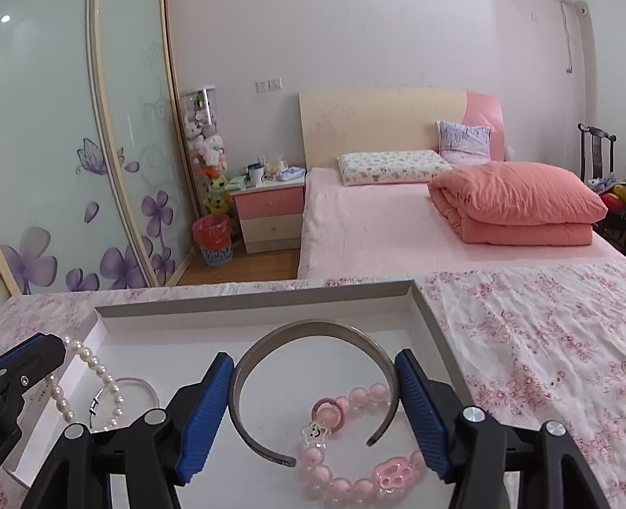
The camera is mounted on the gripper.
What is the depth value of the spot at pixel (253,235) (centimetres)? Depth: 194.4 centimetres.
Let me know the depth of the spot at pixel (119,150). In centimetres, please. 125.1 centimetres, roughly.
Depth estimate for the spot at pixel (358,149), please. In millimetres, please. 1931 millimetres or so.
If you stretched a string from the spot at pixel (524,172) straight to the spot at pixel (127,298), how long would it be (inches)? Looks like 50.0 inches.
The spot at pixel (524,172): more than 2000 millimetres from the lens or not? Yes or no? No
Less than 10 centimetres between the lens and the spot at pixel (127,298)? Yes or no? No
